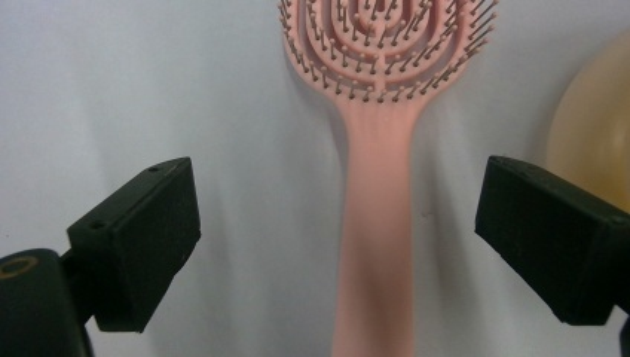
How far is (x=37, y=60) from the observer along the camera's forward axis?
14.1cm

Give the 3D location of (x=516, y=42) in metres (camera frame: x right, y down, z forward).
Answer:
(0.077, -0.052, 0.123)

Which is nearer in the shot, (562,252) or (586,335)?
(562,252)

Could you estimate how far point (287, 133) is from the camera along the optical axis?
132 mm

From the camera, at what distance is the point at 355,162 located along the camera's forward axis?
0.361 ft

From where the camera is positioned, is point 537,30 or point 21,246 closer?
point 537,30

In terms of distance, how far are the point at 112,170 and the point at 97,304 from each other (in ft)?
0.313

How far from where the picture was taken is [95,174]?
141 mm

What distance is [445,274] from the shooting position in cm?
12.9

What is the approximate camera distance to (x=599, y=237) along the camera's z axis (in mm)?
61

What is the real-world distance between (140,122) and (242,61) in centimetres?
5.2

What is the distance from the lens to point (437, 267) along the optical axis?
5.09 inches

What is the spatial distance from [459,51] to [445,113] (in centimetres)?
2.5

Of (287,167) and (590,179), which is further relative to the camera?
(287,167)

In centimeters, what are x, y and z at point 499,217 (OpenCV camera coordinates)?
(5.0, 1.1, 8.7)

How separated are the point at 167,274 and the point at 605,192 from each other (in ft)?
0.395

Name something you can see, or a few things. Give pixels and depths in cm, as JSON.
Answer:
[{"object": "pink hairbrush", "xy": [379, 223], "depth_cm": 10.8}]

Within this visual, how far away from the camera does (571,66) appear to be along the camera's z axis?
0.121m
